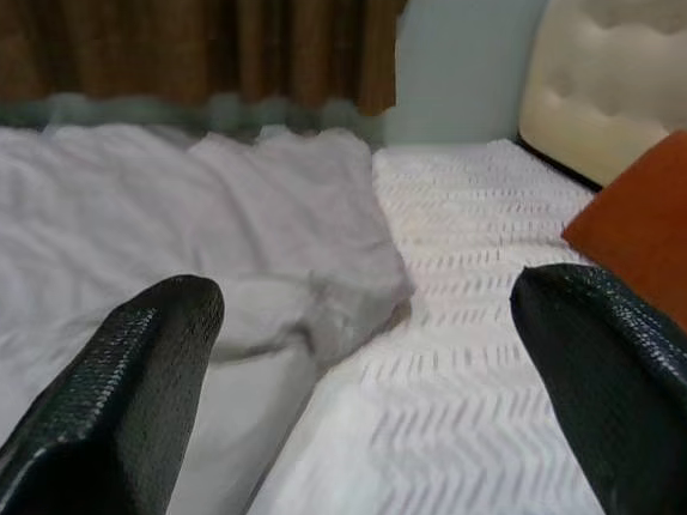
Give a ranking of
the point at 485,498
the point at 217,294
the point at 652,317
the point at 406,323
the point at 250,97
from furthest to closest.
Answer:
the point at 250,97
the point at 406,323
the point at 485,498
the point at 217,294
the point at 652,317

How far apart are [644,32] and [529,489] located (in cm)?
81.9

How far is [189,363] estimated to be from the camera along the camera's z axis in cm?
8.6

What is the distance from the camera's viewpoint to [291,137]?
1.092 m

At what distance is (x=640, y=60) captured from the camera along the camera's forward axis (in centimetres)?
85.3

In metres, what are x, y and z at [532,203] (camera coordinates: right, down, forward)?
(0.362, -0.105, 0.932)

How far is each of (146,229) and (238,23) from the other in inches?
19.40

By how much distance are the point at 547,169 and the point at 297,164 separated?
0.566 metres

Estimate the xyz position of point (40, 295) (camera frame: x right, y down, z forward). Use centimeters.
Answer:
(-36.7, 4.6, 57.9)

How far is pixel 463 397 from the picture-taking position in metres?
0.495

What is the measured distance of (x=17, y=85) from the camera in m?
0.974

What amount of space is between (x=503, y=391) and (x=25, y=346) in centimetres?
45.8

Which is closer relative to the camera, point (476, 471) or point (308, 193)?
point (476, 471)

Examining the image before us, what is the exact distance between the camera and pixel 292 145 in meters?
1.059

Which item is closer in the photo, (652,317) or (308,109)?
(652,317)

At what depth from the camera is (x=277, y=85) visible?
3.515ft

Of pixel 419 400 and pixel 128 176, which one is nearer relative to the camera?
pixel 419 400

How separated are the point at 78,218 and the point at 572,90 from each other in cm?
97.7

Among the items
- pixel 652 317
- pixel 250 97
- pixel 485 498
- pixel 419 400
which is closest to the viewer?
pixel 652 317

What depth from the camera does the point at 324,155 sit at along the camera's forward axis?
102.4 cm

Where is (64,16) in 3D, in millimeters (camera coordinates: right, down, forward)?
(-560, -484, 949)

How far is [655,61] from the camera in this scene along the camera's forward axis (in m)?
0.829

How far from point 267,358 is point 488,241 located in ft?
1.577
